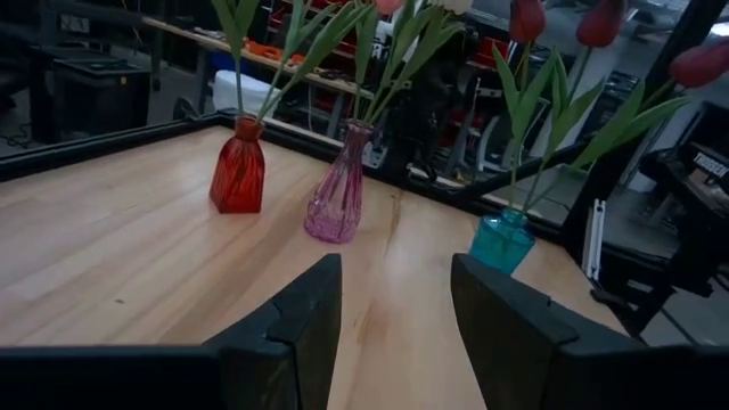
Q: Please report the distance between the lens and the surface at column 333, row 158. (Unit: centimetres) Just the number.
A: 72.2
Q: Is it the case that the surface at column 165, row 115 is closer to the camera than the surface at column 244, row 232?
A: Nope
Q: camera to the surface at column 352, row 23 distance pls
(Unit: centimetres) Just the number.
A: 37.1
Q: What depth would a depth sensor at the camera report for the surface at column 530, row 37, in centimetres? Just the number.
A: 36.7
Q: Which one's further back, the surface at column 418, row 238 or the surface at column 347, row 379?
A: surface at column 418, row 238
